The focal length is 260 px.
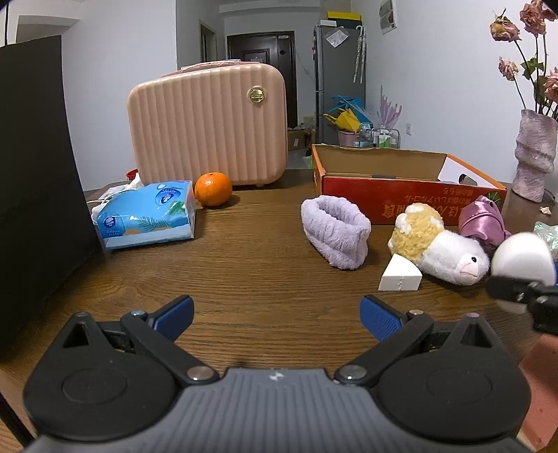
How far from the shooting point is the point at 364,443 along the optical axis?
0.116 ft

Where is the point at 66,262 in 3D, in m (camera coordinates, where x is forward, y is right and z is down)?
(0.265, -0.285, 0.039)

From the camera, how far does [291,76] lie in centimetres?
402.7

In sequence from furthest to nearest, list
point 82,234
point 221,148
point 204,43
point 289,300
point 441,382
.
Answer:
point 204,43
point 221,148
point 82,234
point 289,300
point 441,382

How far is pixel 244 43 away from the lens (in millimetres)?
3702

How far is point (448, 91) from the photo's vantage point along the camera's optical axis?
1.062m

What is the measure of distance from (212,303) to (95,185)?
3473 millimetres

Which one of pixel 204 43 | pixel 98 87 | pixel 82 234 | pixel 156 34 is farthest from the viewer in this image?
pixel 204 43

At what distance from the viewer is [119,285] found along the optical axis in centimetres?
26.2

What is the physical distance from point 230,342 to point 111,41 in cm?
330.1

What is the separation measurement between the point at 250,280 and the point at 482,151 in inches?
48.59

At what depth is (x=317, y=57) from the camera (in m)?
2.432

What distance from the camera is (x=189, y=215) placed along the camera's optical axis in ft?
1.100

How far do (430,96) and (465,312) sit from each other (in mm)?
1622

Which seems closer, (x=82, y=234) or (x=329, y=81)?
(x=82, y=234)

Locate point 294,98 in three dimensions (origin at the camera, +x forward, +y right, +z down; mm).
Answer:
(4238, 288, -2425)

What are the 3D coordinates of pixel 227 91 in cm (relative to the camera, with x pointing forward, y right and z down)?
(39.7, -8.8, -24.5)

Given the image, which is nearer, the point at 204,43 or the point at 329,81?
the point at 329,81

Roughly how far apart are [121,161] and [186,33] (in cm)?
167.1

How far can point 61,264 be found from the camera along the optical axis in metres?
0.256

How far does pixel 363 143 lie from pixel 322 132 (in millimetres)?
919

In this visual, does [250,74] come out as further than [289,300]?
Yes

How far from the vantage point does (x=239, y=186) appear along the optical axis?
0.514m
